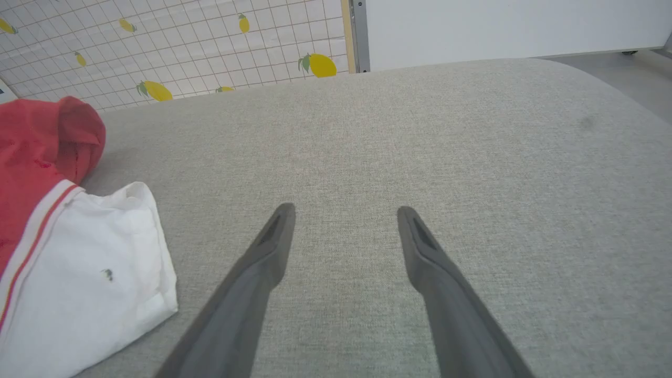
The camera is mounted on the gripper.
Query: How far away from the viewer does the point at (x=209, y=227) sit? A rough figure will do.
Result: 18 centimetres
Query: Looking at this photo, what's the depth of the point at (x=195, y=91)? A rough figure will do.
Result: 88 centimetres
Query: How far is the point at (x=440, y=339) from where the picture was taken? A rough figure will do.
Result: 7 centimetres
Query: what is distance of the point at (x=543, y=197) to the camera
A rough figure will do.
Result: 17 centimetres
